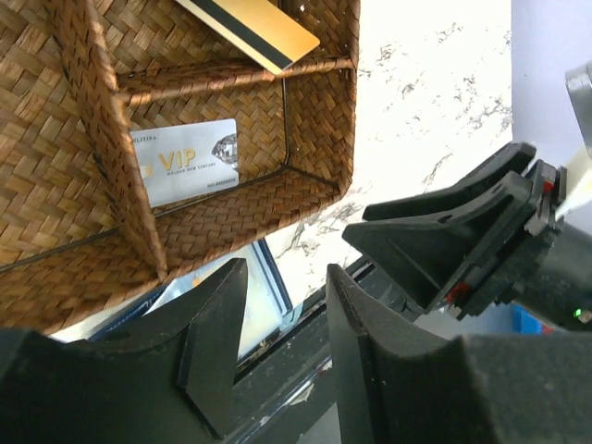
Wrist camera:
(1) If something struck the pale credit card at (188,161) on its right as seen in the photo, would the pale credit card at (188,161) move toward the edge or the middle of the frame? Answer in JSON.
Solution: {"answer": "the edge"}
(2) Which edge of the photo, left or right, is the pale credit card at (188,161) farther from? Answer in JSON.
Solution: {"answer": "right"}
(3) If a horizontal line swept down the image from its top edge, which would it touch first, the gold credit card at (253,25) or the pale credit card at (188,161)? Answer in JSON.
Solution: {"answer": "the gold credit card"}
(4) If the picture loses rows of pixels from its bottom, does the pale credit card at (188,161) outlast the gold credit card at (253,25)? Answer in JSON.
Solution: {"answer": "no"}
